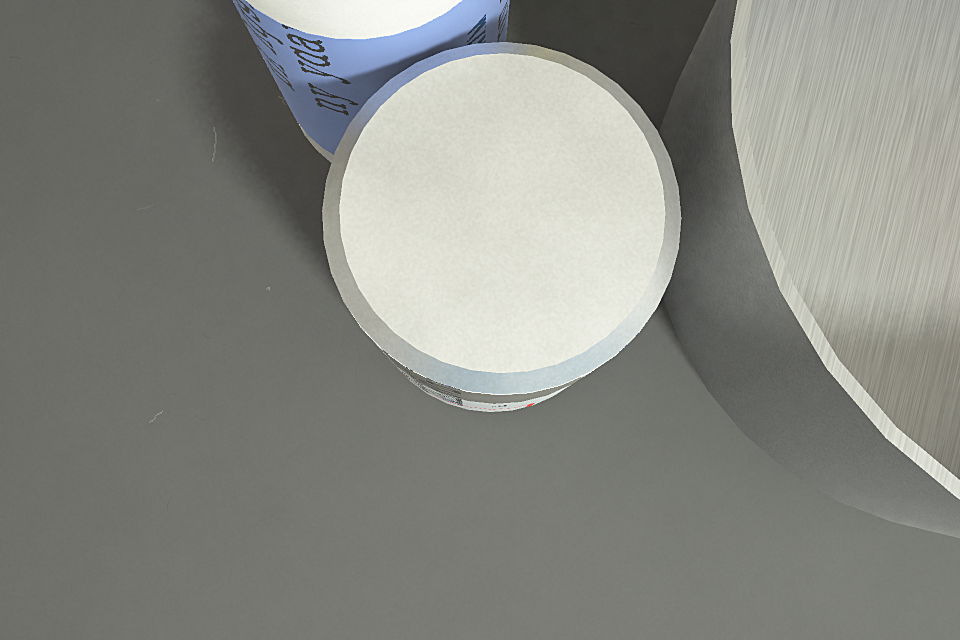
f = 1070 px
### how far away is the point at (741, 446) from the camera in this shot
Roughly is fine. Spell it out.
thirteen inches

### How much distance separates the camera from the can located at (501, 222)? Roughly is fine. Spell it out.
eight inches

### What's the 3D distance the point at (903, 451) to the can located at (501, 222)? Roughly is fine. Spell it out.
four inches

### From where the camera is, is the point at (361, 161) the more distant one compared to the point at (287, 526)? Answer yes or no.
no

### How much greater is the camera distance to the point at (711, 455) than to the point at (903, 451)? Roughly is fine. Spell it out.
four inches

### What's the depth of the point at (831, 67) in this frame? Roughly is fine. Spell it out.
thirteen inches

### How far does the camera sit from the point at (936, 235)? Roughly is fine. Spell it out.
thirteen inches

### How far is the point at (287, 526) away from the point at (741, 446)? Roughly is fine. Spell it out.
five inches

